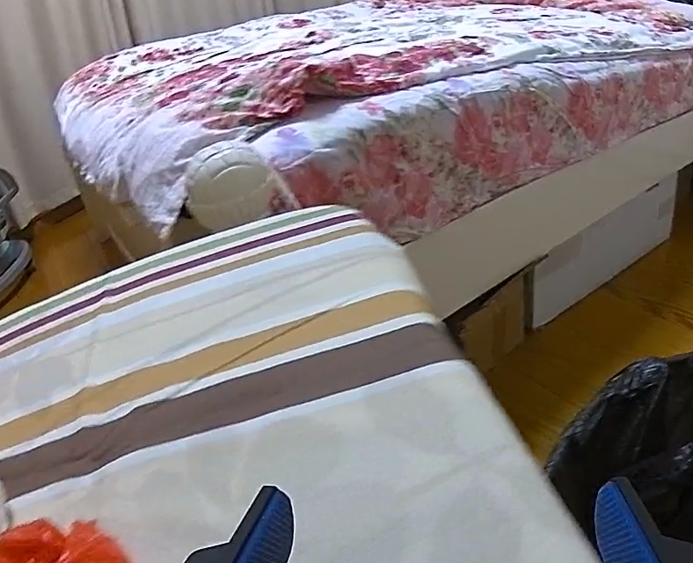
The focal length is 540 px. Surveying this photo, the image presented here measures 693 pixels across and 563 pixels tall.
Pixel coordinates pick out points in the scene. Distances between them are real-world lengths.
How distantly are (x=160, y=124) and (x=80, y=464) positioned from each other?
52.4 centimetres

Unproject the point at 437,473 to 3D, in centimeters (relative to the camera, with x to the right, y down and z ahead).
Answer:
(3.1, 6.6, 17.6)

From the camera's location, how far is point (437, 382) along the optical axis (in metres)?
0.21

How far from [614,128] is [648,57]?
229mm

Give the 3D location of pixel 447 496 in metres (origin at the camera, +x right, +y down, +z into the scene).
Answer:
(0.032, 0.071, 0.167)

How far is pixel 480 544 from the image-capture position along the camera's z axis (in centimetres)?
14.9

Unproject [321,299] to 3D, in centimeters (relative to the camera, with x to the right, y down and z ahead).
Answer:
(-1.3, 0.9, 28.2)

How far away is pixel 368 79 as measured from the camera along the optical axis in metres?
0.73

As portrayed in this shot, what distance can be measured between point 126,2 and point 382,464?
9.401 feet

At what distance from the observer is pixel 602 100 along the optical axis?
897mm

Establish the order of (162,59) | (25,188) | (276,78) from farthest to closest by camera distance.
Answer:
(25,188)
(162,59)
(276,78)

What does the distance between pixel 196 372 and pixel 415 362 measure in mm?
104

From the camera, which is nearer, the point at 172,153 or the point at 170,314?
the point at 170,314

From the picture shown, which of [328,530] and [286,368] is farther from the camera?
[286,368]

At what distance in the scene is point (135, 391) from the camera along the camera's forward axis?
0.25 metres

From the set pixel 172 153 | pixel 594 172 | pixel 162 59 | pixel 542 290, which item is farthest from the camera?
pixel 162 59

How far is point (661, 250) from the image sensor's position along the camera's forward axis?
1.33 metres

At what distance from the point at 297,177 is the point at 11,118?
2.39m

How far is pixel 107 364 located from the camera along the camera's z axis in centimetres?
27.0

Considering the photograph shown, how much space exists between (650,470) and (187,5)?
295.3cm

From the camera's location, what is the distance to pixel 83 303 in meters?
0.34

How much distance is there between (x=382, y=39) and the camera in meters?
1.02

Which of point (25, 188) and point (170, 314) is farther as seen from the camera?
point (25, 188)
